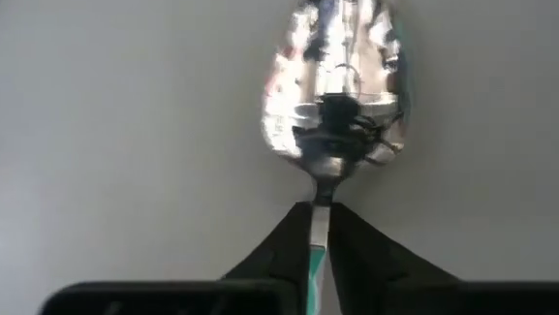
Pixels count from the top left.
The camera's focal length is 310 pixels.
- Which is closer to where the photo was taken from, the point at (311,19) or the point at (16,197)?
= point at (311,19)
- What is the distance between the camera and the point at (159,135)? Use centimeters. Just the number.
= 10.2
- Between the point at (79,95) and the point at (16,197), what's the distance? Use centimeters. Just the number.
= 4.7
